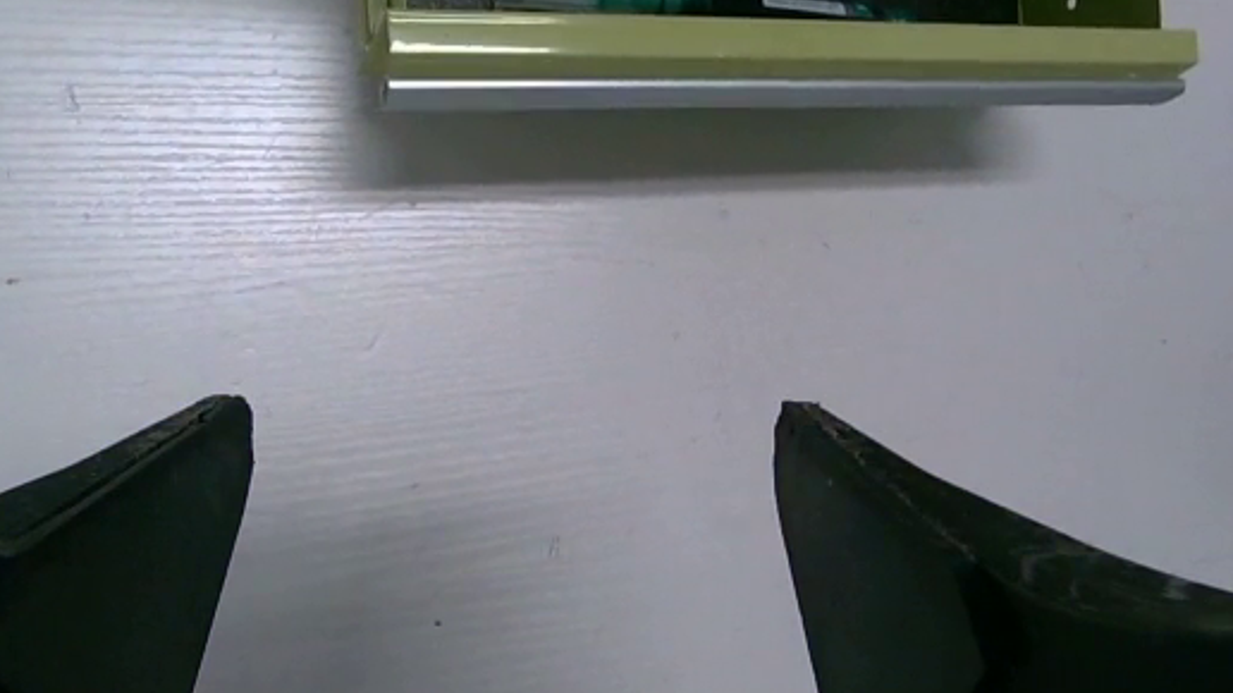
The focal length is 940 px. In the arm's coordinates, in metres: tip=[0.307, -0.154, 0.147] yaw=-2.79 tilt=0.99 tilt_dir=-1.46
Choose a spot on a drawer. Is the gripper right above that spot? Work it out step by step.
Drawer: pixel (1071, 32)
Where the gripper would land: (370, 399)
Error right in the picture: about 0.181 m
Error up in the picture: about 0.103 m
Picture right, in the arm's axes = (cos(yaw), sin(yaw)) = (cos(-2.79), sin(-2.79)) = (-0.939, -0.344)
Picture up, in the arm's axes = (-sin(yaw), cos(yaw)) = (0.344, -0.939)
Move = error right * picture right + error up * picture up = 0.181 * (-0.939, -0.344) + 0.103 * (0.344, -0.939) = (-0.135, -0.159) m
Target = tip + move = (0.307, -0.154) + (-0.135, -0.159) = (0.172, -0.313) m
Distance to move = sqrt((-0.135)^2 + (-0.159)^2) = 0.209 m
Lined up (within 0.02 m)? 0.209 >= 0.02, so no
